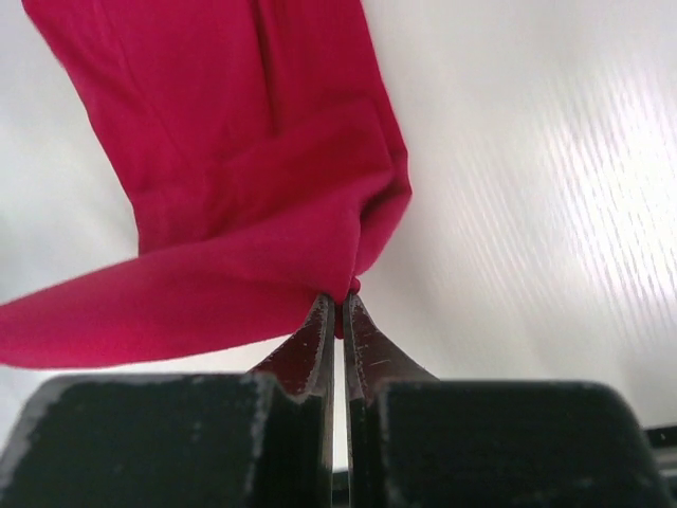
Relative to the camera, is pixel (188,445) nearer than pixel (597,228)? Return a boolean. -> True
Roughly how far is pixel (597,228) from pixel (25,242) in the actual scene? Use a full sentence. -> Measured point to point, pixel (597,228) and pixel (25,242) are 20.2 inches apart.
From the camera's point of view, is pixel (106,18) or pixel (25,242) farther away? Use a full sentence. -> Out of pixel (25,242) and pixel (106,18), the one further from the camera is pixel (25,242).
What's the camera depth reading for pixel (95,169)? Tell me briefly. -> The distance from the camera to pixel (95,169) is 14.5 inches.
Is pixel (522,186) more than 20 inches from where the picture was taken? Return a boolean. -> False
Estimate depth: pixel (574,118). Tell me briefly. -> From the lens, pixel (574,118) is about 9.1 inches away.
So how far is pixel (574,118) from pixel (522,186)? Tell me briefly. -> Pixel (574,118) and pixel (522,186) are 1.8 inches apart.
